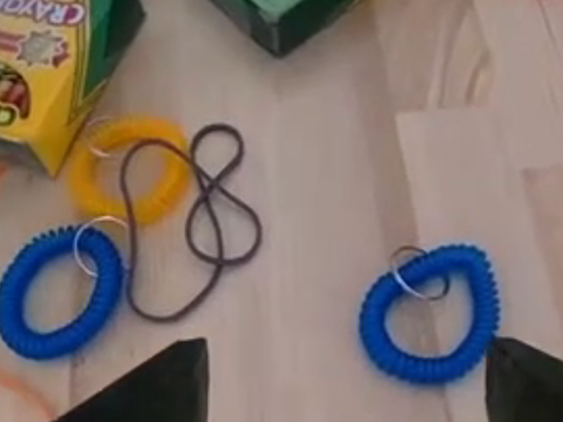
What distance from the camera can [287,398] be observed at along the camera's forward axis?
0.240 m

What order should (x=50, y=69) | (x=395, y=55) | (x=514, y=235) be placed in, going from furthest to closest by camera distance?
(x=395, y=55) > (x=50, y=69) > (x=514, y=235)

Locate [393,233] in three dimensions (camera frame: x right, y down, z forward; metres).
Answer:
(0.044, 0.009, 0.266)

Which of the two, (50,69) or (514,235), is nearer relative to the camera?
(514,235)

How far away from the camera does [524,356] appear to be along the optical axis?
0.094 metres

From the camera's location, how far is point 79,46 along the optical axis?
0.288 m

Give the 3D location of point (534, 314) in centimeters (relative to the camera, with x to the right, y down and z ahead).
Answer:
(9.4, 3.9, 24.6)

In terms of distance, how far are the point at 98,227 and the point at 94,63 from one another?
0.073 metres

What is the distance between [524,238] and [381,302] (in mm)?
64

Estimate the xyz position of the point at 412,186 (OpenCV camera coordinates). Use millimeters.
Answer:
(53, -10, 275)

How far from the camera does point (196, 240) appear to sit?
0.272m

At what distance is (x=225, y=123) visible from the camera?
29.6 centimetres

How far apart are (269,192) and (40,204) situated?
97mm

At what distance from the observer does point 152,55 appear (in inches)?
12.46

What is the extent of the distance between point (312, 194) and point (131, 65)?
10.8 cm

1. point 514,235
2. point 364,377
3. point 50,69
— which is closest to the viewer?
point 364,377

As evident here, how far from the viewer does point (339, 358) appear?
245mm

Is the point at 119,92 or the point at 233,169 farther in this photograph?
the point at 119,92

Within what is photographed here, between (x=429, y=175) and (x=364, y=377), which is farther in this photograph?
(x=429, y=175)

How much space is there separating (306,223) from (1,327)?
125 millimetres

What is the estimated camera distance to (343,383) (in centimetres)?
24.0

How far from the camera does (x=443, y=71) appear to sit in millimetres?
299
